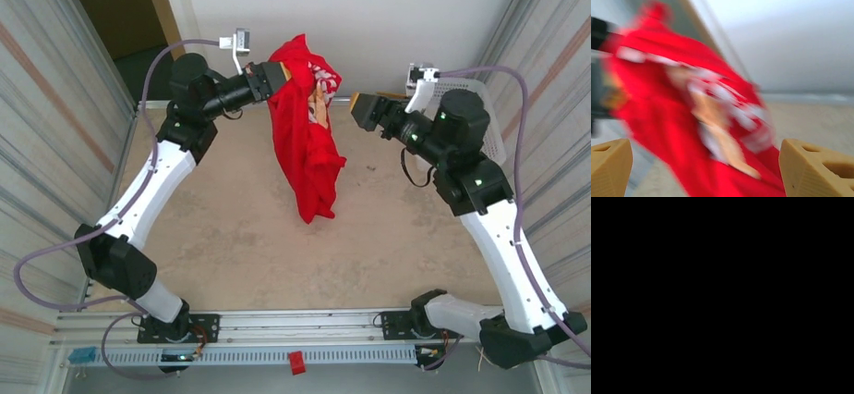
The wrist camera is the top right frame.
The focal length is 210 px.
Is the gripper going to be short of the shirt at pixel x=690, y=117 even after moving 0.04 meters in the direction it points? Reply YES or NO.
YES.
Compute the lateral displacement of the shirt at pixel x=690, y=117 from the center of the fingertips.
0.016 meters left.
